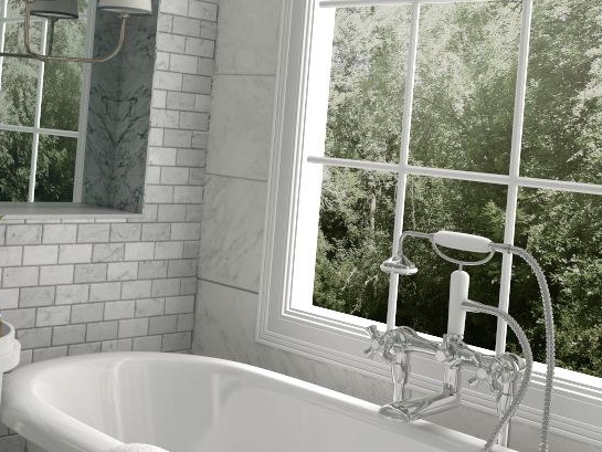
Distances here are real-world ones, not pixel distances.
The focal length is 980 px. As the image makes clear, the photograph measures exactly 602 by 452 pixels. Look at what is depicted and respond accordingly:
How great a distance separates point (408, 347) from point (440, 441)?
288mm

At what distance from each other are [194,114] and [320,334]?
0.92 m

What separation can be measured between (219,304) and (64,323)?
1.91 ft

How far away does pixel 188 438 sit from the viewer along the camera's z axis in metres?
3.04

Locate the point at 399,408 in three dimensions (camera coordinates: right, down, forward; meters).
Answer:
(0.24, 0.45, 2.50)

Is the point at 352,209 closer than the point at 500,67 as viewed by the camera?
No

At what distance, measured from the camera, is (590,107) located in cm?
803

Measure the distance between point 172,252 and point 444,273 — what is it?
5.78 m

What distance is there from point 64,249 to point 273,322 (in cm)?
74

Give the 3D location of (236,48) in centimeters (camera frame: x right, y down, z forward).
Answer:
(-23, -64, 346)

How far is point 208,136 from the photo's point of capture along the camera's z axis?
11.7 feet

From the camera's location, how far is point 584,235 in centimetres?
810

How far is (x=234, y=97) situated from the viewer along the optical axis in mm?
3474

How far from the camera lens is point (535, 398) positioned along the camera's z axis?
8.86 feet

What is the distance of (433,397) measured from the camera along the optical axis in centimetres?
262

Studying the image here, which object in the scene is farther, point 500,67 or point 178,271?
point 500,67

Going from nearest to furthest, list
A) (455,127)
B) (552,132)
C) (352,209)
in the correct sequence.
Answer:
(552,132)
(455,127)
(352,209)

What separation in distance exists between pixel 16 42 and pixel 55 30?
16cm

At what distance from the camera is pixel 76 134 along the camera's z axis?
11.1 ft

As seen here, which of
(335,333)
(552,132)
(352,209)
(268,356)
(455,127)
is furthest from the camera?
(352,209)

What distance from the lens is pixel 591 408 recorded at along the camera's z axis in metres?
2.59

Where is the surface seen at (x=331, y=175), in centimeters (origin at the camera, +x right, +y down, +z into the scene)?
(31, -51, 991)

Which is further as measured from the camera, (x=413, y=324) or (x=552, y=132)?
(x=413, y=324)
